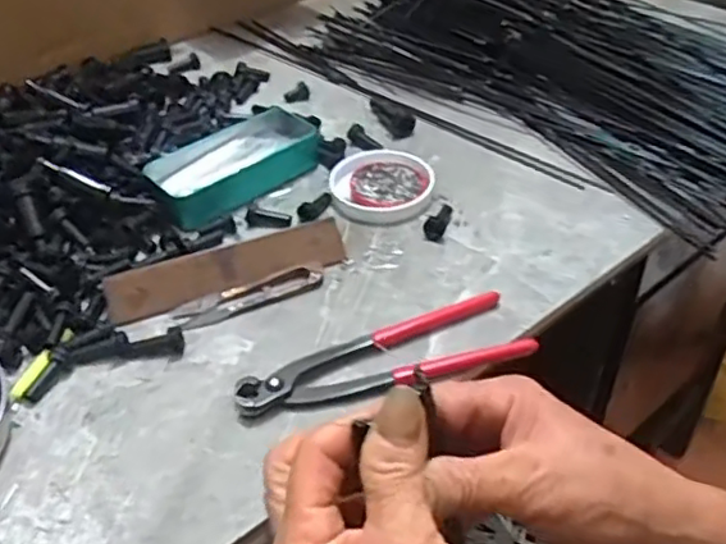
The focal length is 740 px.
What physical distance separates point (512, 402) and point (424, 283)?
250 millimetres

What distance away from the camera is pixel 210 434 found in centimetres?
46.9

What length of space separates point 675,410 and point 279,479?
3.893ft

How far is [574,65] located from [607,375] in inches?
17.68

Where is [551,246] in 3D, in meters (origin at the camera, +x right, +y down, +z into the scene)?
(0.152, -0.021, 0.603)

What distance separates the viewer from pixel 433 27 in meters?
0.88

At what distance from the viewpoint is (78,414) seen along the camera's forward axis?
486mm

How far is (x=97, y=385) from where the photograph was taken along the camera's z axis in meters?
0.50

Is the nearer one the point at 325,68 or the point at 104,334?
the point at 104,334

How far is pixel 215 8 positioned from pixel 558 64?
44.6 cm

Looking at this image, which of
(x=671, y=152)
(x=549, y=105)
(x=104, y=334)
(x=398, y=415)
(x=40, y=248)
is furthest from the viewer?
(x=549, y=105)

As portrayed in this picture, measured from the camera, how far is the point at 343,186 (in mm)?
649

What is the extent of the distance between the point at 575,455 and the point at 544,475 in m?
0.02

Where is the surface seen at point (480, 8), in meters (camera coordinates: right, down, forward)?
(0.136, -0.306, 0.853)

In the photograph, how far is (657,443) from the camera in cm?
135.8

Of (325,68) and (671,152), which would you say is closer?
(671,152)

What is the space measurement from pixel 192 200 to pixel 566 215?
318 mm

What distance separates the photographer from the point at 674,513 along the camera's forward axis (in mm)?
305

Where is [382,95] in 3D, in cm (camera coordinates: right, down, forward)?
(2.1, -19.2, 80.0)

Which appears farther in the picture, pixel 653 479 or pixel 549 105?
pixel 549 105

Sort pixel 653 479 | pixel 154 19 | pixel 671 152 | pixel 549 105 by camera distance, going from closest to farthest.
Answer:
pixel 653 479
pixel 671 152
pixel 549 105
pixel 154 19

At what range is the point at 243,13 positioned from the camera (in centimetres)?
95.1

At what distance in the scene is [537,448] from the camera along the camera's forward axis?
1.011ft
